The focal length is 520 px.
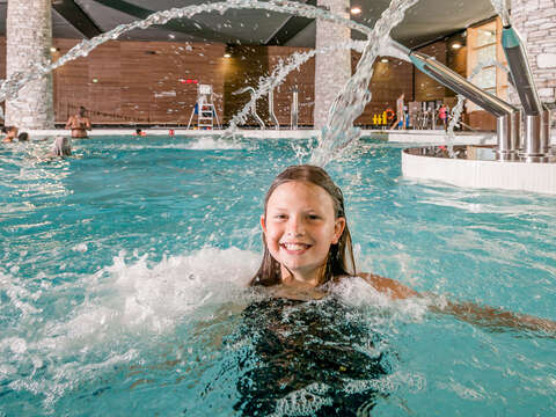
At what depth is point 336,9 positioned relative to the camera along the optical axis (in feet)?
47.9

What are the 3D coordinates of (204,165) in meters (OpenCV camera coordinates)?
(-1.15, -0.68, 8.06)

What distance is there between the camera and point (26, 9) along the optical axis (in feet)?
47.0

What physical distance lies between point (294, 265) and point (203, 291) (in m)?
0.66

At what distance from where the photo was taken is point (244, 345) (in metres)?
1.60

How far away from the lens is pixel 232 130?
1855 centimetres

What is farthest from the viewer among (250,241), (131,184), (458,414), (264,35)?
(264,35)

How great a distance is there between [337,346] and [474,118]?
18.1m

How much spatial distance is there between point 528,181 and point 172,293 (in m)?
3.67

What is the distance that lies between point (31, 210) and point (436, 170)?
3927 mm

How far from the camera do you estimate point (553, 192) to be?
4620 mm

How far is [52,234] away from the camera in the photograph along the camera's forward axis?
3457 millimetres

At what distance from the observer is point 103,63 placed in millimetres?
22108

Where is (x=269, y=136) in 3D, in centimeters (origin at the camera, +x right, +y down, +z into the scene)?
(-27, -215, 1538)

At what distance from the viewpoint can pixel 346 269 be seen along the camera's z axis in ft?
6.64

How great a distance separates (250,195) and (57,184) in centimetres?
226

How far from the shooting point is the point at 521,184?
15.4 ft

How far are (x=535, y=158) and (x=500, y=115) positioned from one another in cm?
52

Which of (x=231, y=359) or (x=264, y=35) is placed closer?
(x=231, y=359)

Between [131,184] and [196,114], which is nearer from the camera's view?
[131,184]

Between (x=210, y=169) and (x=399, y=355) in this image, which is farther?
(x=210, y=169)

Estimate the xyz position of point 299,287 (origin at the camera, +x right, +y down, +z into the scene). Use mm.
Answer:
(75, 284, 1860)

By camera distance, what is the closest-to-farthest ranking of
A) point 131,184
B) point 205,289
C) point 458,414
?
1. point 458,414
2. point 205,289
3. point 131,184
